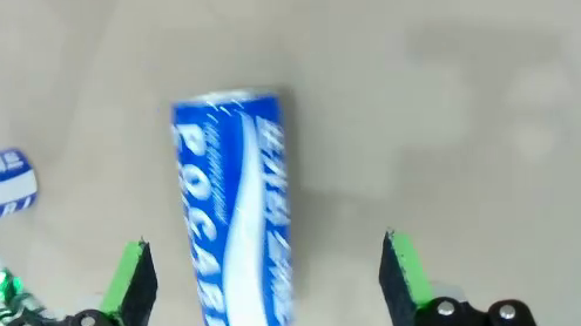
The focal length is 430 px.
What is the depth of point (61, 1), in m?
0.28
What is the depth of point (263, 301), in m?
0.20
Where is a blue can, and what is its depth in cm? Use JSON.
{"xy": [228, 136], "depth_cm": 18.9}
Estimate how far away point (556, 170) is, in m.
0.18
